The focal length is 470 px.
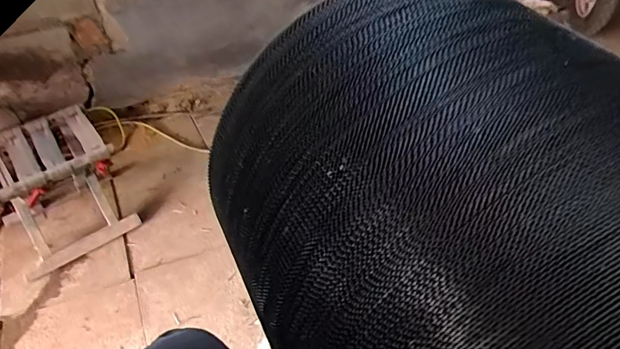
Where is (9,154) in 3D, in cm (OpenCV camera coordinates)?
(-71.3, -4.7, 108.8)

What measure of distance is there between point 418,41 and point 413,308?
28.8cm

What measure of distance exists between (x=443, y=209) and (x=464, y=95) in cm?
12.0

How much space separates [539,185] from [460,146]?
0.072 m

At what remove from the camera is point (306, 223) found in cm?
50.0

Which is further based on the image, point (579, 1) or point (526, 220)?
point (579, 1)

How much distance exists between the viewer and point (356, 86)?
0.511 metres

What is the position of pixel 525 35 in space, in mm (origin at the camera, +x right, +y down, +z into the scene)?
(235, -151, 512)

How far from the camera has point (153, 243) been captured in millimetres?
1208

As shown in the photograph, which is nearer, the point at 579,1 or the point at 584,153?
the point at 584,153

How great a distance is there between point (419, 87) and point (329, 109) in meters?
0.099

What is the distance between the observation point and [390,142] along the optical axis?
0.454 m

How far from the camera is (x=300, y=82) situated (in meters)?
0.560

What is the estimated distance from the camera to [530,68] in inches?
18.34

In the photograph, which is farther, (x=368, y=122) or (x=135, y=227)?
(x=135, y=227)

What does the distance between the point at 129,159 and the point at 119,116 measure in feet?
0.731

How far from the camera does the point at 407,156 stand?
1.434 ft

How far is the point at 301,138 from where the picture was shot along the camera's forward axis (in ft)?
1.721

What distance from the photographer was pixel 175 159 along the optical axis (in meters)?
1.382

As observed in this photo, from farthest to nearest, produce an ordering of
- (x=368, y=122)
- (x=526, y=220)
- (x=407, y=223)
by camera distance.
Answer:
(x=368, y=122), (x=407, y=223), (x=526, y=220)

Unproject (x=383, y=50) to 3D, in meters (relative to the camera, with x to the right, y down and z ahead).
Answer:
(0.083, -0.139, 0.524)

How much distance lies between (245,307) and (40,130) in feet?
2.141

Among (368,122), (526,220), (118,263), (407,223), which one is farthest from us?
(118,263)
